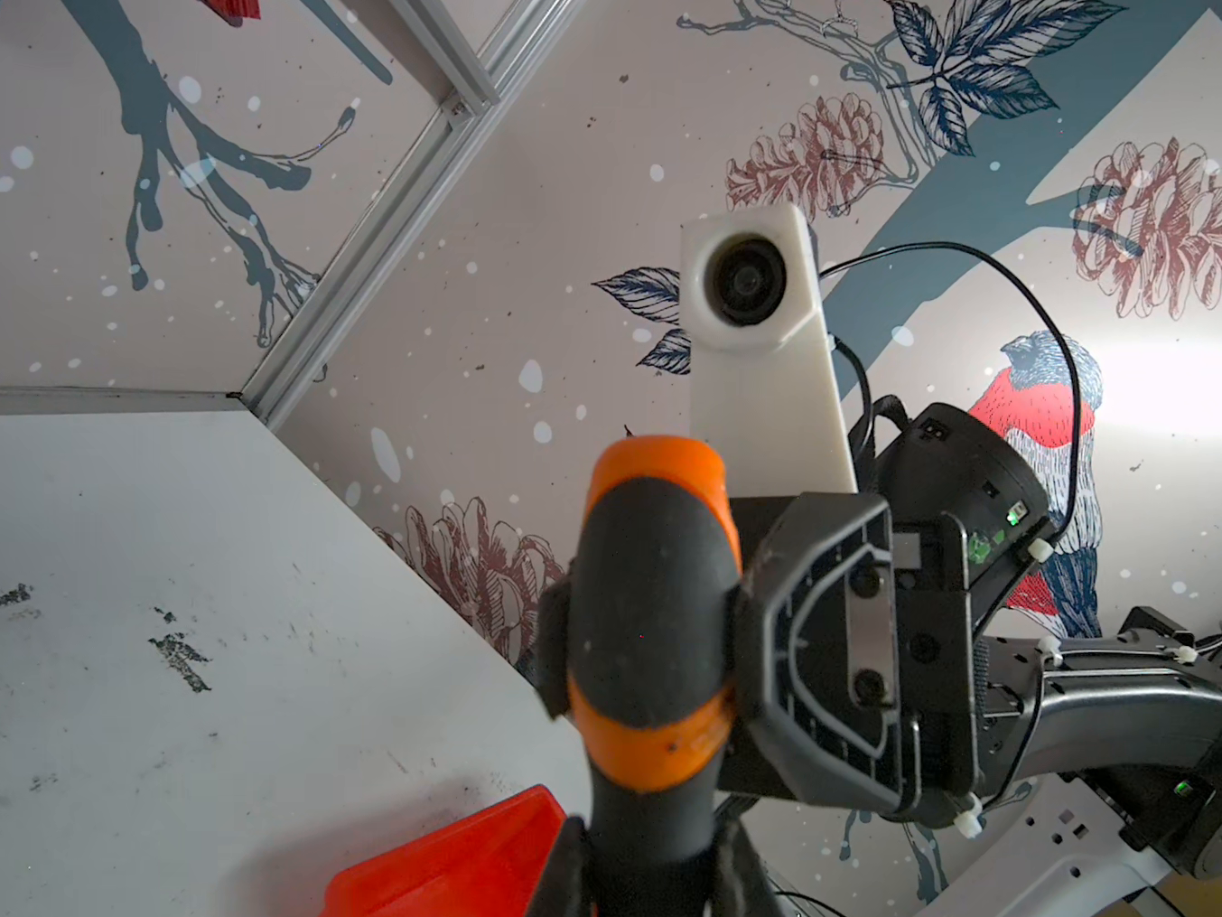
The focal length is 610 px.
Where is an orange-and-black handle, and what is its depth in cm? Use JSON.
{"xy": [660, 545], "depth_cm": 8.2}
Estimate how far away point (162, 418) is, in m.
0.551
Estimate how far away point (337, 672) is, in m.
0.487
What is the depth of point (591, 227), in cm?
67.4
